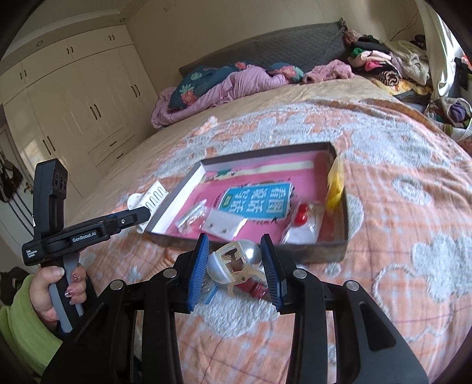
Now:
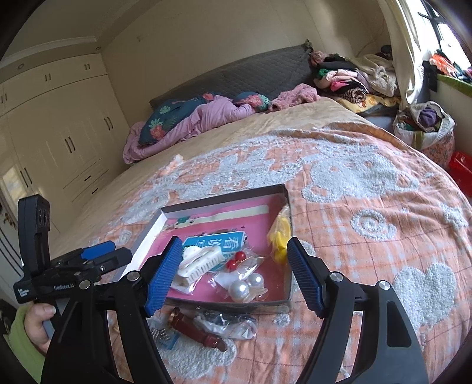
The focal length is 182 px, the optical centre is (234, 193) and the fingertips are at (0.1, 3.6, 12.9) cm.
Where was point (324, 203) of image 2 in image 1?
[366, 164]
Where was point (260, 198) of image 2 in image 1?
[304, 154]
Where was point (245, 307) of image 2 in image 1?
[301, 250]
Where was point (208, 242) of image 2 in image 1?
[253, 191]
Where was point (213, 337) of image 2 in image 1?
[262, 287]
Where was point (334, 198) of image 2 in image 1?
[375, 162]
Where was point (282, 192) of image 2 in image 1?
[327, 149]
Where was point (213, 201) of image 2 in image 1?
[256, 154]
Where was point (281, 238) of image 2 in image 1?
[339, 180]
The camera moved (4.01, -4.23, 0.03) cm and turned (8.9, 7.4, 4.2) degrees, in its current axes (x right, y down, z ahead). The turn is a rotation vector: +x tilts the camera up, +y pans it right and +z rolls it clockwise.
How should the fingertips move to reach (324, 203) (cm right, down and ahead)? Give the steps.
Same point in image 1: (366, 164)
Lens distortion: too large to triangulate
Estimated depth ~ 29.8 cm
Right of the camera ~ 16.0 cm
Down from the camera ~ 1.6 cm
From the fingertips = (right, down, depth) - fingertips = (16.0, 1.6, 29.8) - (0.1, 3.6, 12.9) = (15.9, -2.0, 16.9) cm
Between the fingers? no
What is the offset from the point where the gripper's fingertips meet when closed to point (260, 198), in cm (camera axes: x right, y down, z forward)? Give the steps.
Same point in image 1: (304, 154)
Lens distortion: too large to triangulate
Estimated depth ~ 35.6 cm
Right of the camera = (x - centre x) * depth / focal length = (260 - 234) * 35.6 / 182 = 5.1 cm
Down from the camera = (y - centre y) * depth / focal length = (198 - 193) * 35.6 / 182 = 1.0 cm
From the fingertips = (right, down, depth) - fingertips = (5.1, 1.0, 35.6) - (0.1, 3.6, 12.9) = (5.0, -2.6, 22.7) cm
Between the fingers? no
